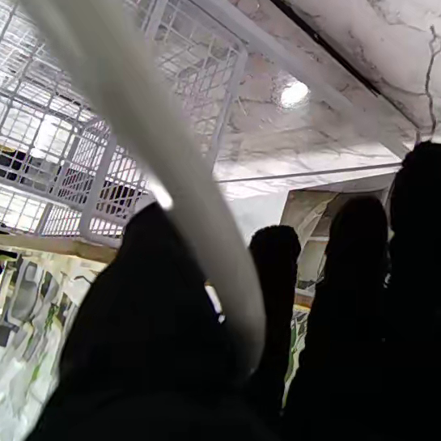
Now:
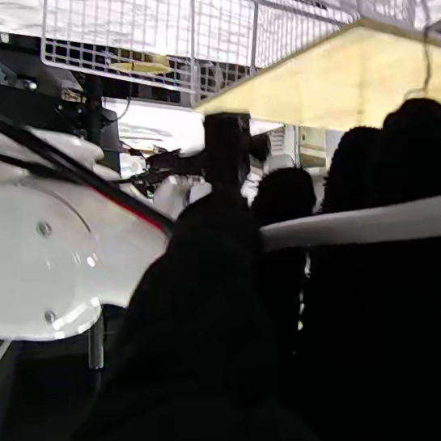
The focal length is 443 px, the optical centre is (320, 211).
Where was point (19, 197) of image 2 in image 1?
out of view
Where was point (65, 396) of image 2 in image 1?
out of view
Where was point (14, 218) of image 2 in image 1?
out of view
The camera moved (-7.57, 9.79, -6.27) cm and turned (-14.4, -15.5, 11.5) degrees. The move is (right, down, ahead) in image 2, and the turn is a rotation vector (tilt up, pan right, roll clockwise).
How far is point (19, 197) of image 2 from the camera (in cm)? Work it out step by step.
Same point in image 1: out of view, so can't triangulate
Depth by eye ≈ 21.0 cm
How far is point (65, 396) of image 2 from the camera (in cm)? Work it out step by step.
Same point in image 1: out of view, so can't triangulate
Depth by eye ≈ 472.0 cm
